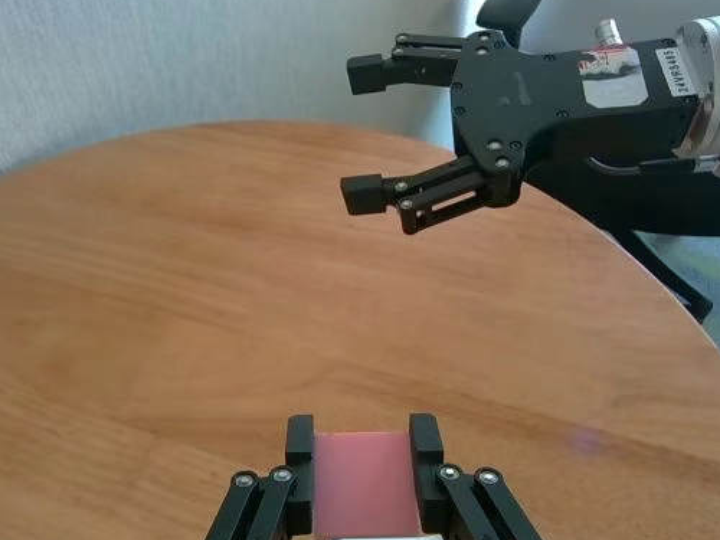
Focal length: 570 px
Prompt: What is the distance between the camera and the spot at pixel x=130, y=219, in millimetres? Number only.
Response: 407

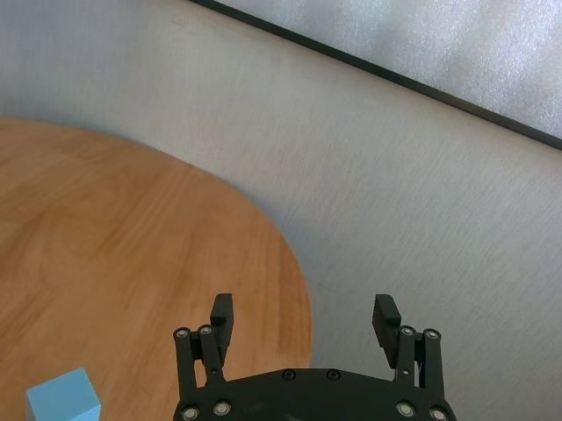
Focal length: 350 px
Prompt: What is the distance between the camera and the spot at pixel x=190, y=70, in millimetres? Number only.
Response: 533

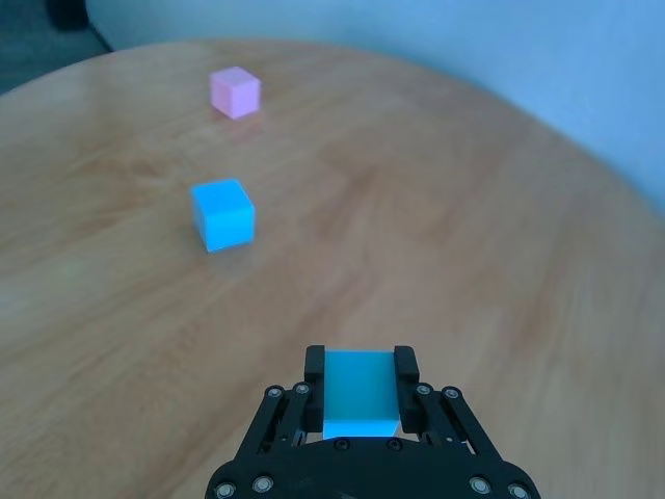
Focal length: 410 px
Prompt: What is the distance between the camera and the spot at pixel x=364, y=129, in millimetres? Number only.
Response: 395

